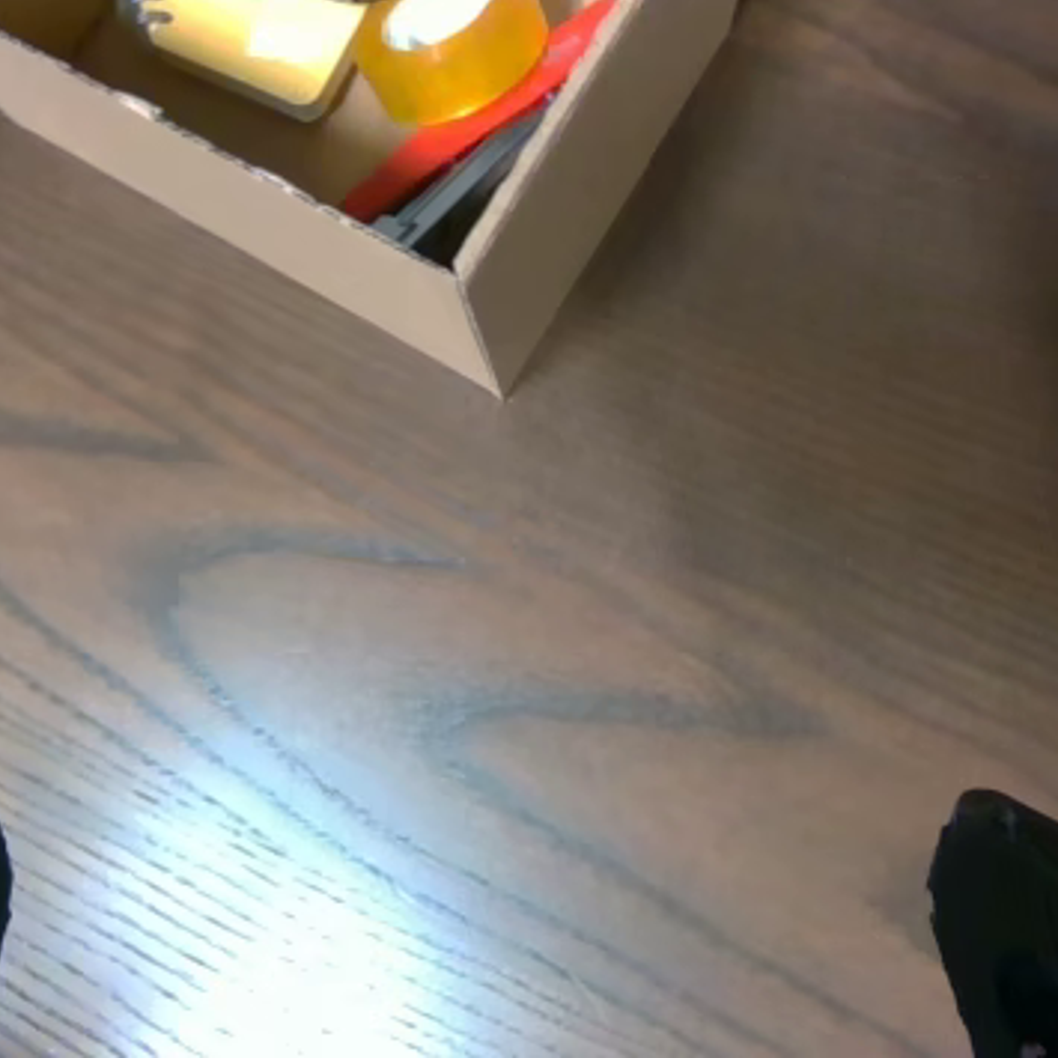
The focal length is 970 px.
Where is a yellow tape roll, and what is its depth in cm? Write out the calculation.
Pixel: (454, 34)
Edges: (356, 55), (540, 55)
Apparent size = 540 - 356 = 184 px
Physical size ~ 5.2 cm
Distance from the camera = focal length * physical size / apparent size = 970 * 5.2 / 184 = 27.4 cm
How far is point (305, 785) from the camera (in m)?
0.285
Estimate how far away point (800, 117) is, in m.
0.288
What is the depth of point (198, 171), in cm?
22.4
